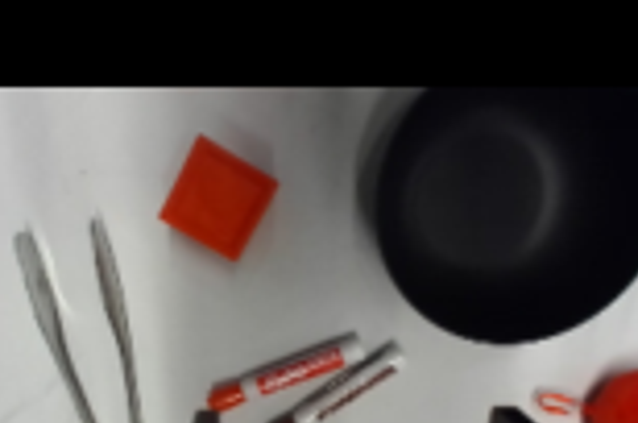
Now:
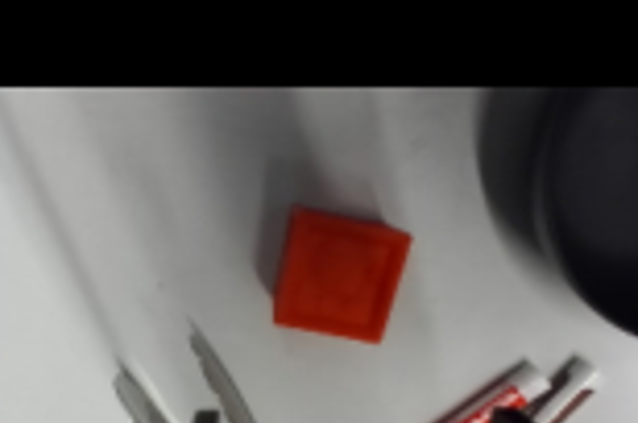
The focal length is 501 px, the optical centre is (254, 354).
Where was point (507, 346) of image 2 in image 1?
[338, 315]
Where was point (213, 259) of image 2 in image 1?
[131, 164]
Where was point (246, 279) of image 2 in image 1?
[153, 190]
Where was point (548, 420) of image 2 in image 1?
[356, 385]
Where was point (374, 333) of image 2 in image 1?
[234, 253]
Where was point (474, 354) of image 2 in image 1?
[315, 314]
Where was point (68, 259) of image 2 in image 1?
[10, 120]
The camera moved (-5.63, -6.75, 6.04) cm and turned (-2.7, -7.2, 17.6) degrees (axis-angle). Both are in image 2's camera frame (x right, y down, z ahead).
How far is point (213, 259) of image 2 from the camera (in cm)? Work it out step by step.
In image 1: (131, 164)
Lens distortion: small
Corrected for the turn = (131, 164) rotated by (2.7, 7.2, -17.6) degrees = (140, 179)
Disparity in y = 179 - 259 = -80 px
Pixels from centre = 179 - 354 = -175 px
Depth = (focal length * move down - pixels from centre * move ahead) / disparity = (501 * (-6.75) - (-175) * 6.04) / (-80) = (-3381.75 - (-1057)) / (-80) = -2324.75 / (-80) = 29.1 cm
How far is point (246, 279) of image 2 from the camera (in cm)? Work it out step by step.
In image 1: (153, 190)
Lens distortion: small
Corrected for the turn = (153, 190) rotated by (2.7, 7.2, -17.6) degrees = (168, 197)
Disparity in y = 197 - 279 = -82 px
Pixels from centre = 197 - 354 = -157 px
Depth = (focal length * move down - pixels from centre * move ahead) / disparity = (501 * (-6.75) - (-157) * 6.04) / (-82) = (-3381.75 - (-948.28)) / (-82) = -2433.47 / (-82) = 29.7 cm
